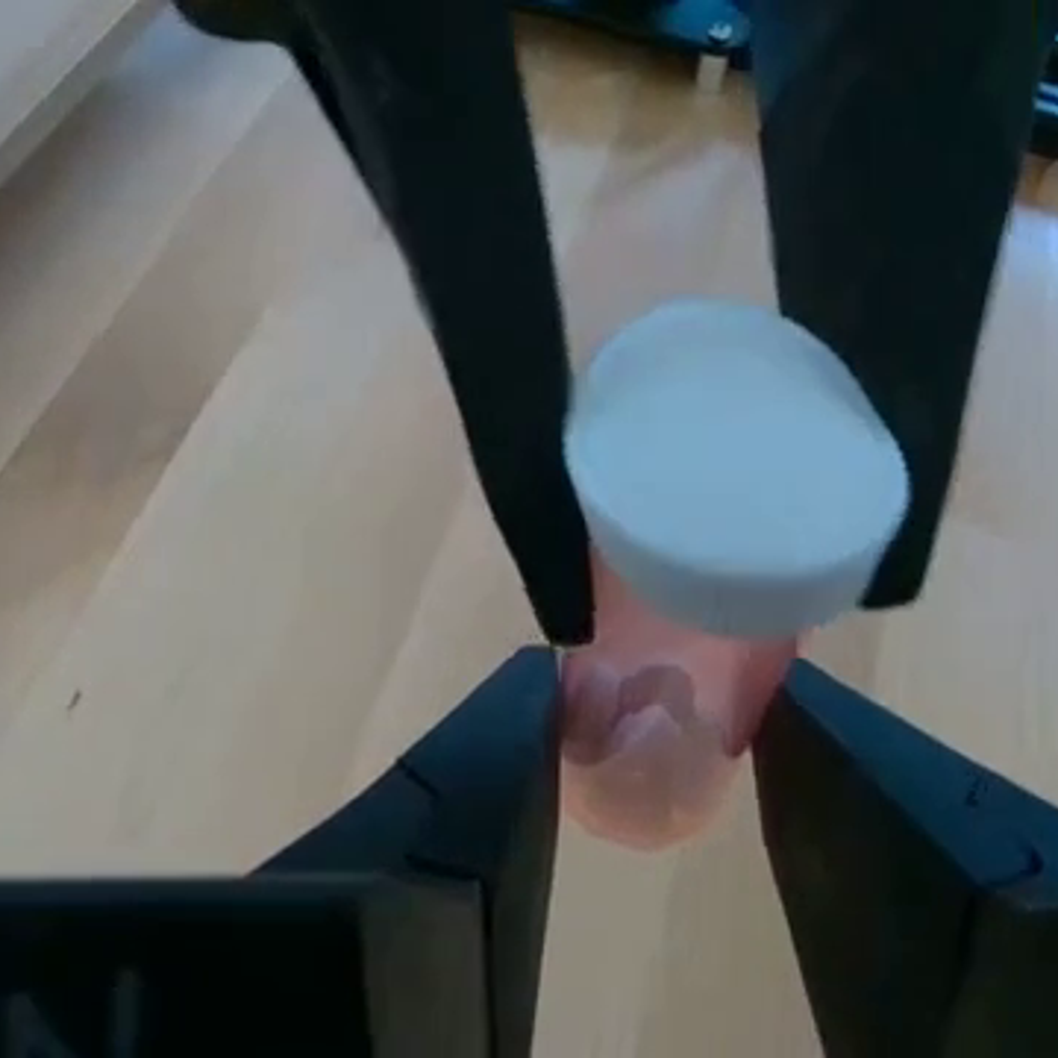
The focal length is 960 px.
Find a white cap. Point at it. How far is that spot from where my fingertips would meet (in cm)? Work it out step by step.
Where the fingertips would meet: at (656, 704), depth ≈ 11.0 cm
White cap: at (733, 454), depth ≈ 8.3 cm
Ahead = object depth - fingertip depth = 8.3 - 11.0 = -2.7 cm
Right of the fingertips ≈ 0.4 cm
Down from the fingertips ≈ -2.6 cm
Straight-line distance = √(ahead² + right² + down²) = √((-2.7)² + 0.4² + (-2.6)²) = 3.8 cm
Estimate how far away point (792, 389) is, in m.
0.09
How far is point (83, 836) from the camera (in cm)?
25.7
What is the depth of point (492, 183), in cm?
8.1
